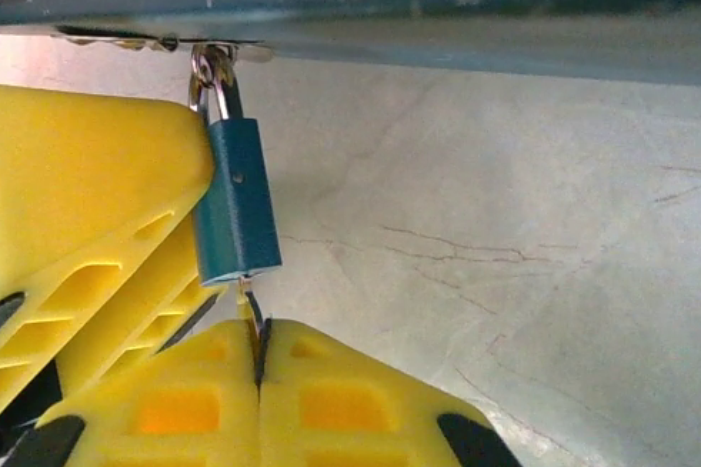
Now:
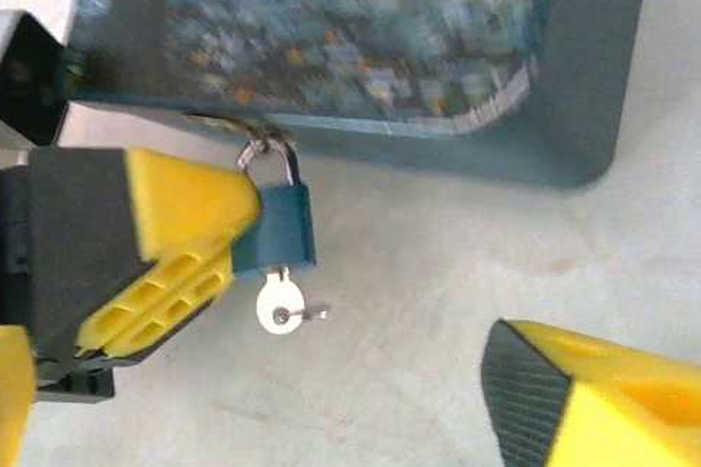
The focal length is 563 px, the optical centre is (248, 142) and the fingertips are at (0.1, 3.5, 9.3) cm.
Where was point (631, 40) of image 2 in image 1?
out of view
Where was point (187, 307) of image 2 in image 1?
[178, 317]
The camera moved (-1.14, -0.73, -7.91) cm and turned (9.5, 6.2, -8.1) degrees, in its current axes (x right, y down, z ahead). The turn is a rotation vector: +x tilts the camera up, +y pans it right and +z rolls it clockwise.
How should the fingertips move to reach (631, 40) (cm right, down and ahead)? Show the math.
Match in image 1: out of view, so can't triangulate
Estimated depth: about 14.6 cm
Right of the camera: about 10.1 cm
Down from the camera: about -2.7 cm
From the fingertips = (right, down, depth) - fingertips = (10.1, -2.7, 14.6) - (0.1, 3.5, 9.3) = (10.0, -6.2, 5.3) cm
Would closing now pinch that exact spot? no
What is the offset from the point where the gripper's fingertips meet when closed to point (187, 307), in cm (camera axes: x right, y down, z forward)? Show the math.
Match in image 1: (178, 317)
Lens distortion: small
With the camera's turn undone = (178, 317) rotated by (-9.5, -6.2, 8.1) degrees = (75, 414)
Parallax in x = 75 - 187 = -112 px
Pixels from centre = 75 - 248 = -173 px
Depth = (focal length * move right - pixels from centre * move ahead) / parallax = (563 * (-1.14) - (-173) * (-7.91)) / (-112) = (-641.82 - 1368.43) / (-112) = -2010.25 / (-112) = 17.9 cm
Right of the camera = (x - centre x) * depth / focal length = (187 - 248) * 17.9 / 563 = -1.9 cm
Down from the camera = (y - centre y) * depth / focal length = (307 - 142) * 17.9 / 563 = 5.2 cm
From the fingertips = (right, down, depth) - fingertips = (-1.9, 5.2, 17.9) - (0.1, 3.5, 9.3) = (-2.0, 1.7, 8.6) cm
Would closing now pinch that exact spot? no
